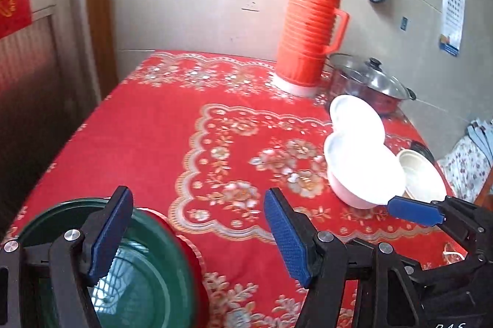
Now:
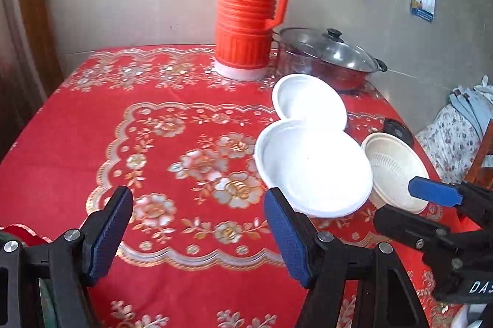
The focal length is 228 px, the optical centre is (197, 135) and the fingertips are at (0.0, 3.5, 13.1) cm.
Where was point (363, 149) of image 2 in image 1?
[399, 161]
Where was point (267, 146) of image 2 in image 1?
[331, 151]
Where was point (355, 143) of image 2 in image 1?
[394, 155]
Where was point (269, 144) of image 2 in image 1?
[332, 150]
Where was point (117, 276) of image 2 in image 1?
[212, 250]
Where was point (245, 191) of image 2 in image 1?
[311, 185]
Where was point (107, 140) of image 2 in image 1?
[188, 132]
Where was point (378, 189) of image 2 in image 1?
[409, 191]
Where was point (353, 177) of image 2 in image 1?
[391, 181]
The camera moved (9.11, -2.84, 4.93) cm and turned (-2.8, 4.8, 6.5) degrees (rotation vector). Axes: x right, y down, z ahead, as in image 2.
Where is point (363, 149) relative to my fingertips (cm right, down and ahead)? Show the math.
Same point in image 1: (399, 161)
Lens distortion: too large to triangulate
Depth ≈ 25.2 cm
Right of the camera ≈ 22.8 cm
Down from the camera ≈ 1.9 cm
Offset = (right, down, depth) - fingertips = (22.8, 1.9, 25.2) - (0.0, 3.5, 13.1) = (22.8, -1.6, 12.1) cm
Between the fingers? no
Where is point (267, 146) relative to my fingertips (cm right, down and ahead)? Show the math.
Same point in image 1: (331, 151)
Lens distortion: too large to triangulate
Depth ≈ 27.0 cm
Right of the camera ≈ 8.6 cm
Down from the camera ≈ 1.3 cm
Offset = (right, down, depth) - fingertips = (8.6, 1.3, 27.0) - (0.0, 3.5, 13.1) = (8.6, -2.2, 13.9) cm
Between the fingers? no
